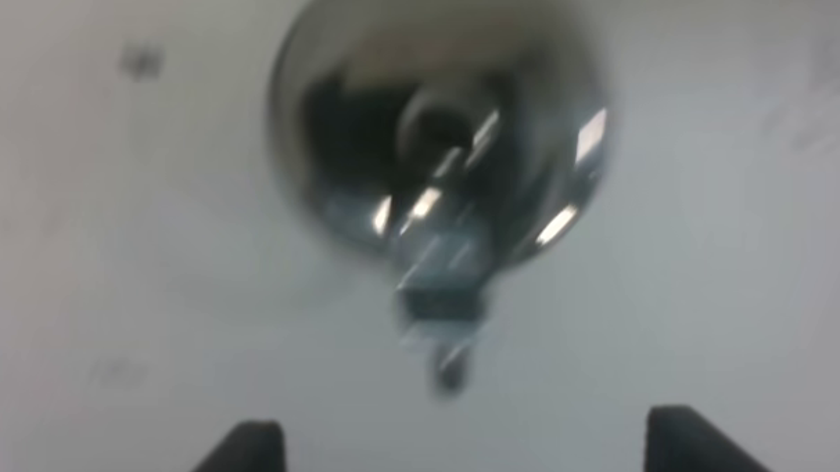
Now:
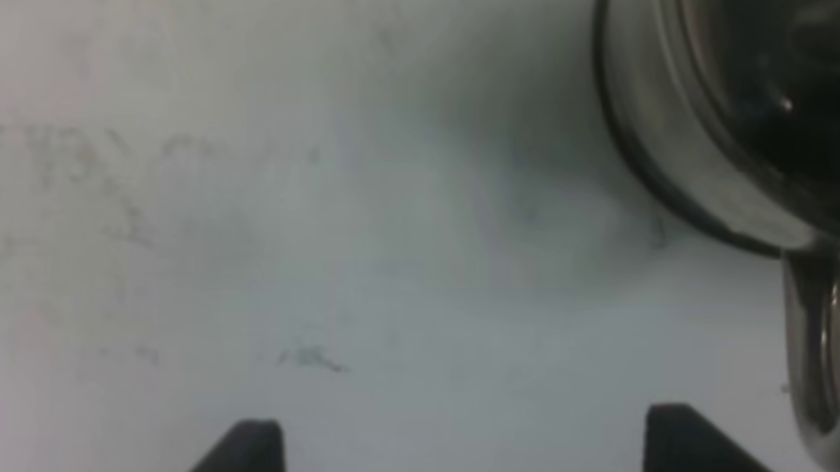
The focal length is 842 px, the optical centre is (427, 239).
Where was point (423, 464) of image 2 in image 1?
[209, 446]
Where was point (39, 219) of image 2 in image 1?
out of view
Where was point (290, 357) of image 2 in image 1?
[94, 385]
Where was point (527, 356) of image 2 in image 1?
[274, 356]
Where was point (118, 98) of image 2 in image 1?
out of view
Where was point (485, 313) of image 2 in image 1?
[240, 330]
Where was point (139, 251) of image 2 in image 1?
out of view
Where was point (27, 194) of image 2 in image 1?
out of view
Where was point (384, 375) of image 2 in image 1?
[170, 387]
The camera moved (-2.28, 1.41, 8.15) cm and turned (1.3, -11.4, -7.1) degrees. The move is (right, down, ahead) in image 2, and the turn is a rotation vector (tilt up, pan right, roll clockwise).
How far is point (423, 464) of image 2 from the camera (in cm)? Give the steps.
In image 1: (209, 446)
Lens distortion: small
Without the rotation = (209, 446) rotated by (-1.3, 11.4, 7.1) degrees = (356, 441)
Disparity in x = 356 - 423 = -67 px
Pixels from centre = 356 - 427 = -71 px
Depth = (focal length * move right - pixels from centre * move ahead) / disparity = (842 * (-2.28) - (-71) * 8.15) / (-67) = (-1919.76 - (-578.65)) / (-67) = -1341.11 / (-67) = 20.0 cm
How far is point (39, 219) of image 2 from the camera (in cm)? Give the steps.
In image 1: out of view, so can't triangulate
Depth by eye: about 21.8 cm
